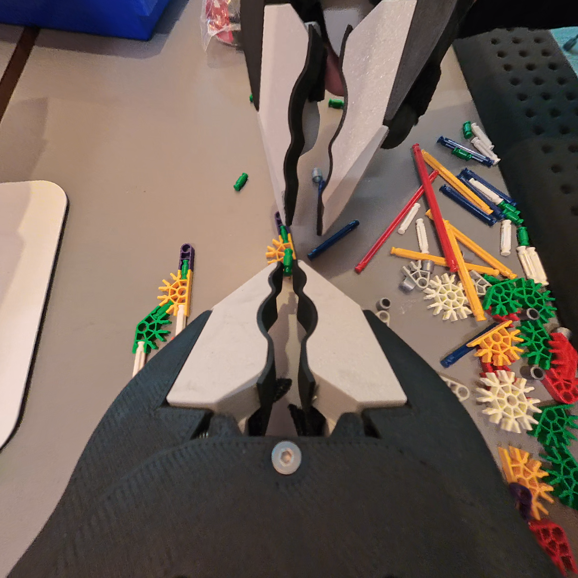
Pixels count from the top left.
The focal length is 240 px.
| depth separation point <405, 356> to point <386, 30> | 24 mm |
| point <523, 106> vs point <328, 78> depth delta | 80 mm |
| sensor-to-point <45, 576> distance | 37 mm |
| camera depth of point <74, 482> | 49 mm |
